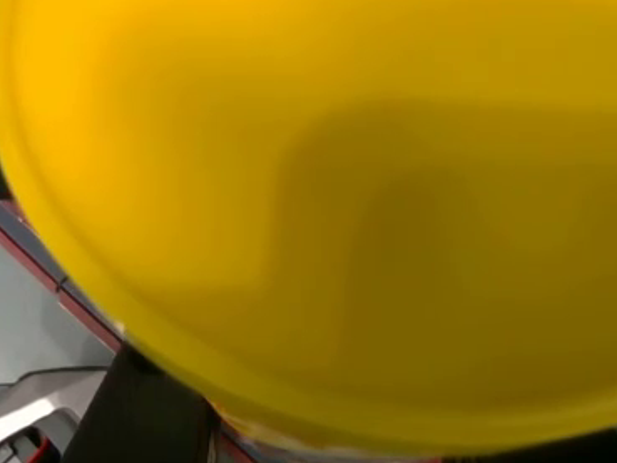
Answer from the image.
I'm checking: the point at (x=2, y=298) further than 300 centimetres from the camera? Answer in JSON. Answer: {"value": false}
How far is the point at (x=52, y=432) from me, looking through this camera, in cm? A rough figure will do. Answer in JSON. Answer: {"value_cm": 91}
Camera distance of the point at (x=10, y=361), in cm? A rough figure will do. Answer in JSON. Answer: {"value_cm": 113}
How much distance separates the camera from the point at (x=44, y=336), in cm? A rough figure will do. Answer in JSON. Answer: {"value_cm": 115}
